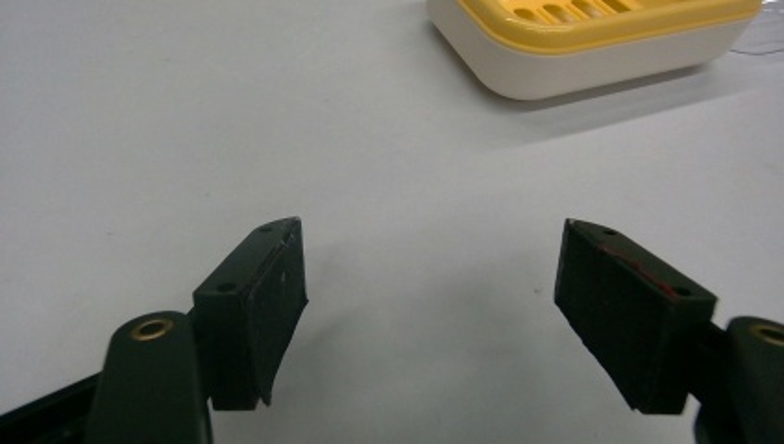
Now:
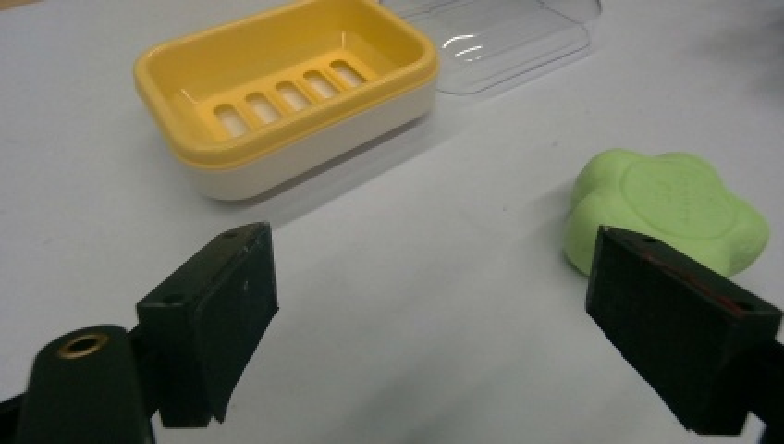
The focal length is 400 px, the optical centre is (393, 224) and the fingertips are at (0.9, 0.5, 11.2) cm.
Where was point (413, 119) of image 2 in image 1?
[699, 64]
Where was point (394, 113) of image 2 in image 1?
[699, 46]
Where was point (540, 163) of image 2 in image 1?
out of view
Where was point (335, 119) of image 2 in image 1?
[654, 32]
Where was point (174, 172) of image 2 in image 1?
[442, 63]
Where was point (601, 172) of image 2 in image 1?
out of view
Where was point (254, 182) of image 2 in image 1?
[552, 80]
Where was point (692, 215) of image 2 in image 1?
out of view
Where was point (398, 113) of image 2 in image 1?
[698, 49]
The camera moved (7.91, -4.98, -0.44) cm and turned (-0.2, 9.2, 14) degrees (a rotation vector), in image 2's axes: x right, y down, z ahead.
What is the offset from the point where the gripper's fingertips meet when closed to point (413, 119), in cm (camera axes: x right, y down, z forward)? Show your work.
Same point in image 1: (699, 64)
Lens distortion: small
With the camera's turn undone = (699, 64) rotated by (0.2, -9.2, -14) degrees = (567, 21)
Shift in x = 567 - 413 = 154 px
Pixels from centre = 567 - 393 = 174 px
Depth = (focal length · move right - pixels from centre · move ahead) / shift = (400 · 7.91 - 174 · (-0.44)) / 154 = (3164 - (-76.56)) / 154 = 3240.56 / 154 = 21.0 cm
Right of the camera = (x - centre x) · depth / focal length = (413 - 393) · 21.0 / 400 = 1.1 cm
Down from the camera = (y - centre y) · depth / focal length = (119 - 224) · 21.0 / 400 = -5.5 cm
Offset = (right, down, depth) - fingertips = (1.1, -5.5, 21.0) - (0.9, 0.5, 11.2) = (0.2, -6.0, 9.8) cm
Between the fingers? no
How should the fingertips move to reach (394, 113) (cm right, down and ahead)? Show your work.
Same point in image 1: (699, 46)
Lens distortion: small
With the camera's turn undone = (699, 46) rotated by (0.2, -9.2, -14) degrees = (563, 5)
Shift in x = 563 - 394 = 169 px
Pixels from centre = 563 - 393 = 170 px
Depth = (focal length · move right - pixels from centre · move ahead) / shift = (400 · 7.91 - 170 · (-0.44)) / 169 = (3164 - (-74.8)) / 169 = 3238.8 / 169 = 19.2 cm
Right of the camera = (x - centre x) · depth / focal length = (394 - 393) · 19.2 / 400 = 0.0 cm
Down from the camera = (y - centre y) · depth / focal length = (113 - 224) · 19.2 / 400 = -5.3 cm
Offset = (right, down, depth) - fingertips = (0.0, -5.3, 19.2) - (0.9, 0.5, 11.2) = (-0.9, -5.8, 8.0) cm
Between the fingers? no
